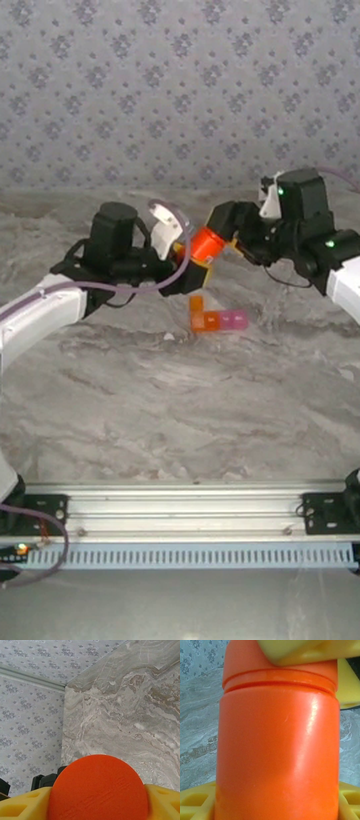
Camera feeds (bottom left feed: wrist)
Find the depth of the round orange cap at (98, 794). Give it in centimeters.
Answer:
7.8 centimeters
